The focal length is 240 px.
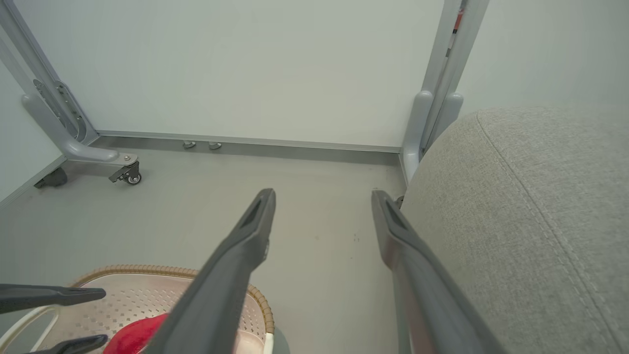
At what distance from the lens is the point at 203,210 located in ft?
1.93

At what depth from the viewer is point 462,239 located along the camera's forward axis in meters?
0.21

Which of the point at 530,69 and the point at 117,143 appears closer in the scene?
the point at 530,69

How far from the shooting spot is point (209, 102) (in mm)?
621

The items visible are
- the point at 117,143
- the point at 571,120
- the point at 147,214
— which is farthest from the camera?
the point at 117,143

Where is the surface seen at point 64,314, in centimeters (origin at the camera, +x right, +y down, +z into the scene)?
(-32.4, 17.9, 29.0)

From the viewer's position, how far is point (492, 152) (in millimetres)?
229

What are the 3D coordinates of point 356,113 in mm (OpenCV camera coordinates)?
(104, -157, 594)

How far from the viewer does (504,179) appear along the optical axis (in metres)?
0.20

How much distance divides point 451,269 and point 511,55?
19.24 inches

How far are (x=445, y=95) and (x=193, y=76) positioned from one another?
23.37 inches

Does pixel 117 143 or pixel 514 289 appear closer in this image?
pixel 514 289

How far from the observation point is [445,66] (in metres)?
0.50

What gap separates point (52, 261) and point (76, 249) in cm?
4.7

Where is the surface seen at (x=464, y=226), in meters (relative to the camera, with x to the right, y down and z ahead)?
(0.136, 0.045, 0.215)

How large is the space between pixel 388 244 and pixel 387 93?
0.53m

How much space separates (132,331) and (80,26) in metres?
0.67

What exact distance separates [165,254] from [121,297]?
16.9cm

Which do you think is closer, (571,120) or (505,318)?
(505,318)

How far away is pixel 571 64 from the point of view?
0.45 meters

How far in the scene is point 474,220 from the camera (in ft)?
0.68

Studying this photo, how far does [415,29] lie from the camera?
462mm

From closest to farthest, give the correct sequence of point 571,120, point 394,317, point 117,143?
point 571,120 < point 394,317 < point 117,143
